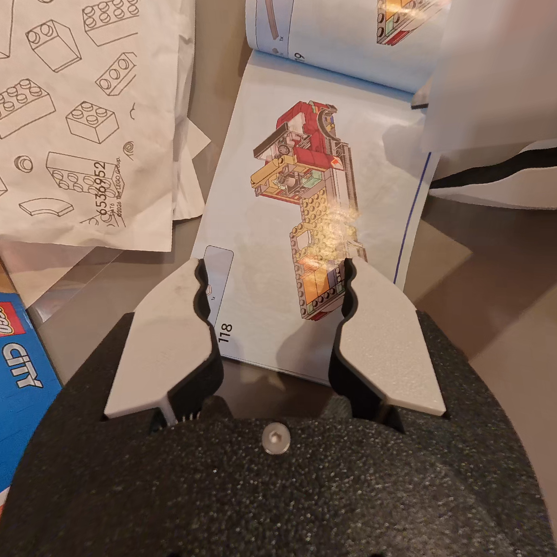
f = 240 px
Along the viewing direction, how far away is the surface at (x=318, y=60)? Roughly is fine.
about 6 inches
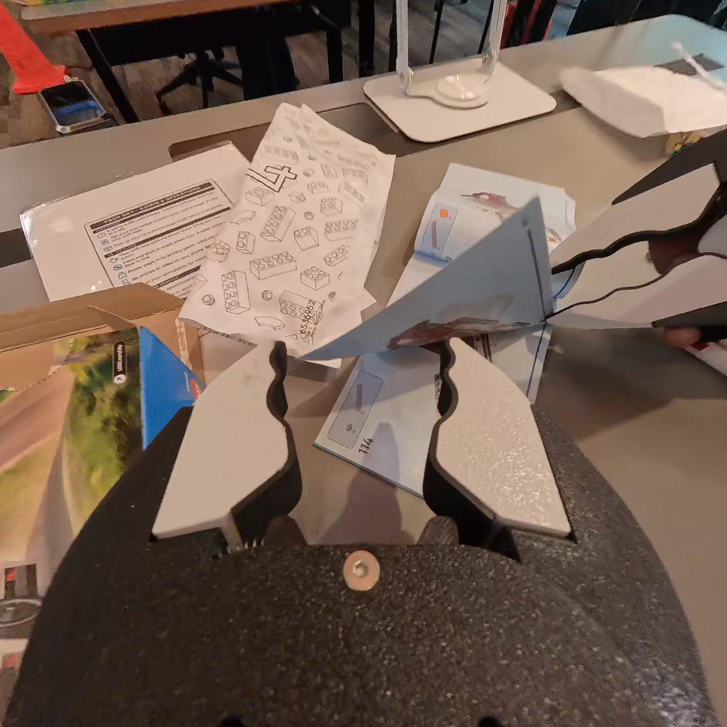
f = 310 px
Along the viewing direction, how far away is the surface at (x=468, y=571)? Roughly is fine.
about 2 inches
